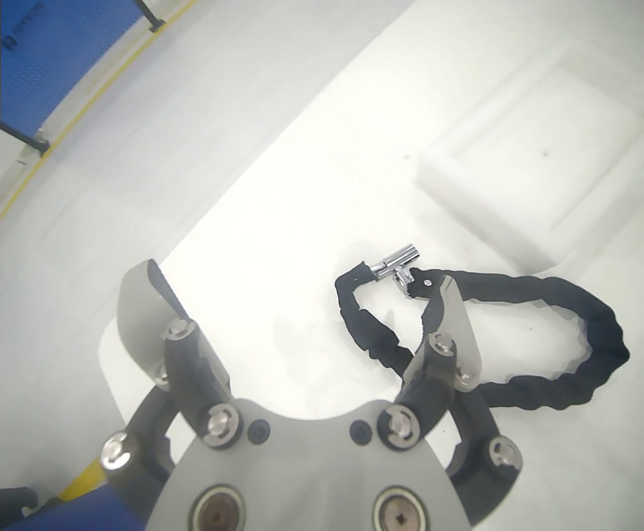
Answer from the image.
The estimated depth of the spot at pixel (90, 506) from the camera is 20.6 in.
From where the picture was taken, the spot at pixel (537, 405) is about 7.4 in away.
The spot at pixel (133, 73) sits 72.5 in from the camera.
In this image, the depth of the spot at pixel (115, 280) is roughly 49.4 in.
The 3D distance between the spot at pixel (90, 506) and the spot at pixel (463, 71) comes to 46.7 in.
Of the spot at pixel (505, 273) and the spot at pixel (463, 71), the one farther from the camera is the spot at pixel (463, 71).
